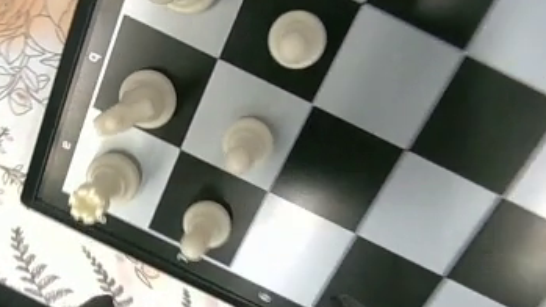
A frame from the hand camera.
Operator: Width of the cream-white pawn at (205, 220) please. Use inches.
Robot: 0.6 in
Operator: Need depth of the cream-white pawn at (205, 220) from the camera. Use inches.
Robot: 7.9 in
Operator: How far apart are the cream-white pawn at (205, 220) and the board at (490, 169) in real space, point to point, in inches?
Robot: 3.5 in
